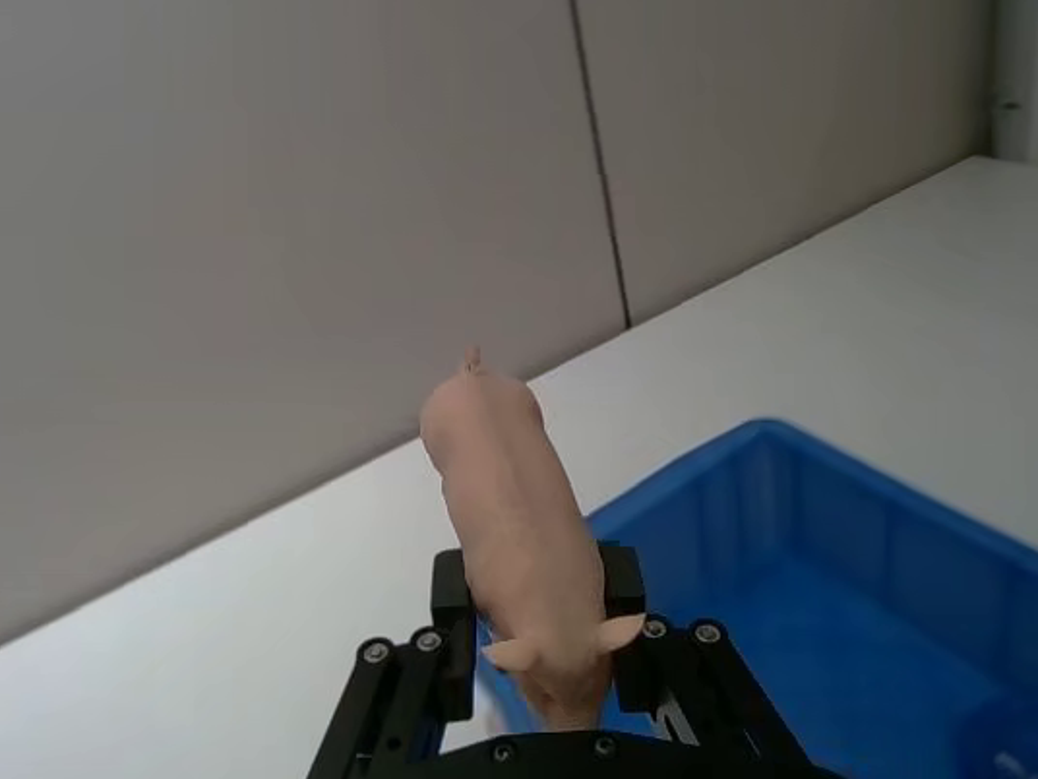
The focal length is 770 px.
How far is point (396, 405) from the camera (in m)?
0.51
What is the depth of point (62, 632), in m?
0.41
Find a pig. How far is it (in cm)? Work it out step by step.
Pixel: (527, 543)
Opposite edges: (465, 570), (580, 514)
Span in pixels = √((580 − 465)² + (570 − 514)²) = 128 px
Actual span ≈ 2.7 cm
Distance = focal length × actual span / span in pixels = 770 × 2.7 / 128 = 16.2 cm
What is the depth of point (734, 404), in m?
0.47
